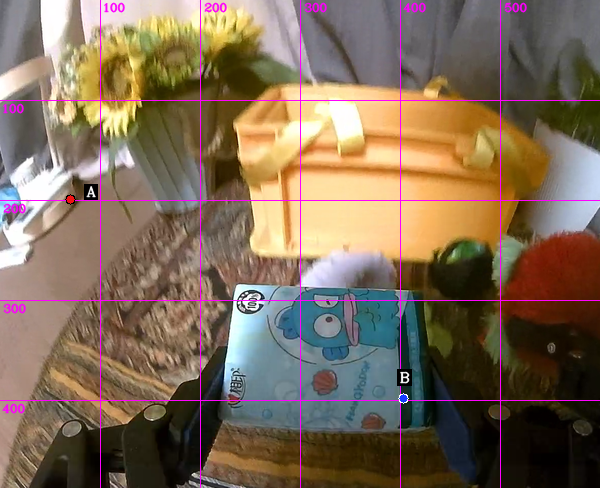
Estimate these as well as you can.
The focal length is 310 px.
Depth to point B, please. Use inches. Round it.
3 inches
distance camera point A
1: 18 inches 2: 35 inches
1
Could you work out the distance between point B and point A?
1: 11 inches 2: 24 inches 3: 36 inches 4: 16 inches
2
